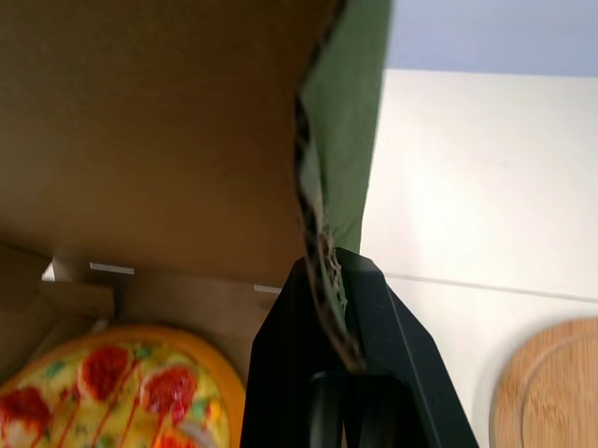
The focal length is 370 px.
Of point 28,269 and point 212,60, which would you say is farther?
point 28,269

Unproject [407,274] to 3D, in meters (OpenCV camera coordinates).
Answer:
(0.085, 0.039, 0.285)

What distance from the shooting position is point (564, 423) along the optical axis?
0.198 m

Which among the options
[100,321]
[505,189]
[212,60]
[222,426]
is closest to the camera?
[212,60]

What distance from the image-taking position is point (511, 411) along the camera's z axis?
0.682 ft

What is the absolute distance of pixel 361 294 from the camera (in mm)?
72

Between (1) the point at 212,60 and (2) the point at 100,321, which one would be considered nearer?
(1) the point at 212,60

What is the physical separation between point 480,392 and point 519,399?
0.068ft

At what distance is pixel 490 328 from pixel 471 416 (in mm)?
64

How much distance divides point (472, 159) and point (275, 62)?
14.89 inches

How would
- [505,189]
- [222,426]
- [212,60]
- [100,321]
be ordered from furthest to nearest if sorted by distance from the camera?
[505,189] > [100,321] > [222,426] > [212,60]

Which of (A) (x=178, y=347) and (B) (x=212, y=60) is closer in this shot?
(B) (x=212, y=60)

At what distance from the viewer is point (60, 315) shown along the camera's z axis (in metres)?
0.263

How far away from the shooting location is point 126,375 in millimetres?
221

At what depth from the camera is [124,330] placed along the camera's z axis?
238 mm

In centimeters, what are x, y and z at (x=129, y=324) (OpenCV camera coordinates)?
(-11.8, 7.0, 25.3)

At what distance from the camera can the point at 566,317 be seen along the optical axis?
0.251m

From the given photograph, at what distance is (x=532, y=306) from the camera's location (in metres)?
0.259

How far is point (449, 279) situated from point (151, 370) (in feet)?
0.712

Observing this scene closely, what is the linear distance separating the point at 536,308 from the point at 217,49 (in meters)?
0.283

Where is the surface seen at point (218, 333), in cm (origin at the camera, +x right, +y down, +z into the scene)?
(-5.5, 7.4, 24.8)

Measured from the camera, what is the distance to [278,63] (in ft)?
0.203

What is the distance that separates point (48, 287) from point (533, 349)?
12.90 inches
